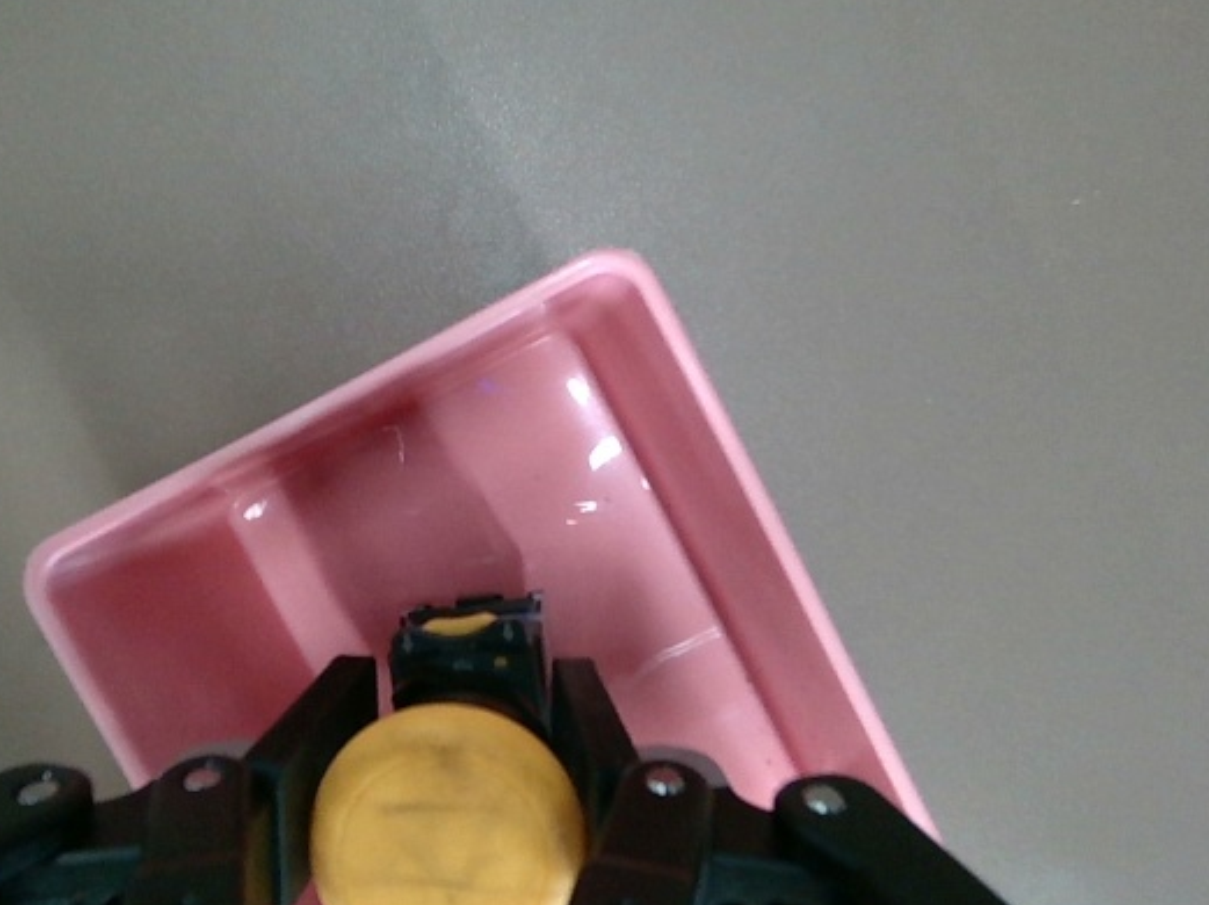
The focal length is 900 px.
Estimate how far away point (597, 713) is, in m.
0.142
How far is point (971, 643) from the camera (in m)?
0.217
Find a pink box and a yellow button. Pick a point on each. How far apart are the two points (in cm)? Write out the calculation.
Pink box: at (551, 449), depth ≈ 20.8 cm
Yellow button: at (446, 829), depth ≈ 12.2 cm
Difference across the image ≈ 4.9 cm
Depth difference = 20.8 - 12.2 = 8.6 cm
Total distance = sqrt(difference across the image^2 + depth difference^2) = sqrt(4.9^2 + 8.6^2) = 9.9 cm
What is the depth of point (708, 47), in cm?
20.7
